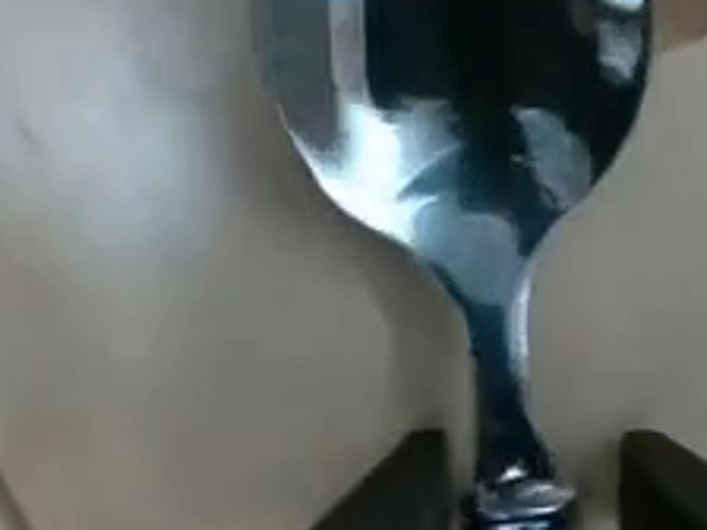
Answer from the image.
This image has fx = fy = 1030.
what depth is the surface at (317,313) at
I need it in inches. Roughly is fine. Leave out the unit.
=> 4
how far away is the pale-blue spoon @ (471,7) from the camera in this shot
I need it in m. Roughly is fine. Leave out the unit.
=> 0.08
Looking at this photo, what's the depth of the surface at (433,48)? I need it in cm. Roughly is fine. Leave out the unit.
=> 9
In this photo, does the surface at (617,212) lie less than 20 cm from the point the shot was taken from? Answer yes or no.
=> yes
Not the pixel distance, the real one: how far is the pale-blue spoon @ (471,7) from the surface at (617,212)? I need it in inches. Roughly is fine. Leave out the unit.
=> 1
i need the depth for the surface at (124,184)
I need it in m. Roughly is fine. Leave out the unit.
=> 0.10
